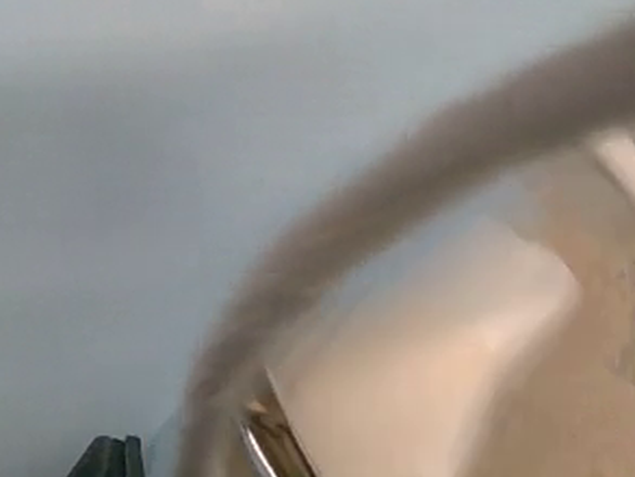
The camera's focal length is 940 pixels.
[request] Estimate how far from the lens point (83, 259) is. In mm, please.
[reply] 227 mm
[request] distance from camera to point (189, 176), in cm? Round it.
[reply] 24 cm
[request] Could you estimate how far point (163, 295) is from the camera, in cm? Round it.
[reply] 24 cm
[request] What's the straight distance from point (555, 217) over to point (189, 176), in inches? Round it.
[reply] 7 in
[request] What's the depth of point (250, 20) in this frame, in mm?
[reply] 250 mm
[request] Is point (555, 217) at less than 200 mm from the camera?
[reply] No
